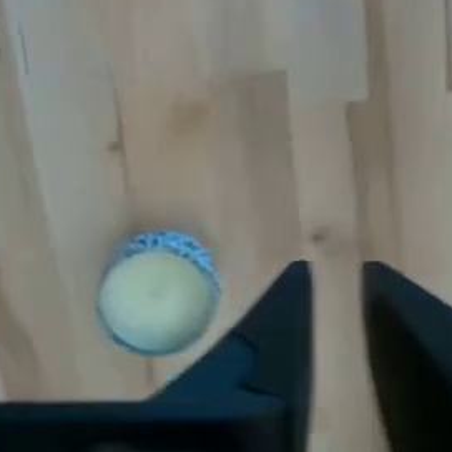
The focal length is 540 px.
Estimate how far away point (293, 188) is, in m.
0.305
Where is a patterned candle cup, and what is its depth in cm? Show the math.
Pixel: (160, 289)
Endpoints: (136, 353), (184, 233)
Span in the image = sqrt((184 - 136)^2 + (353 - 233)^2) = 129 px
Physical span ≈ 7.4 cm
Depth = focal length * physical span / span in the image = 540 * 7.4 / 129 = 31.0 cm
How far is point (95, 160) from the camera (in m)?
0.290
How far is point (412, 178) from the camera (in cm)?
31.1
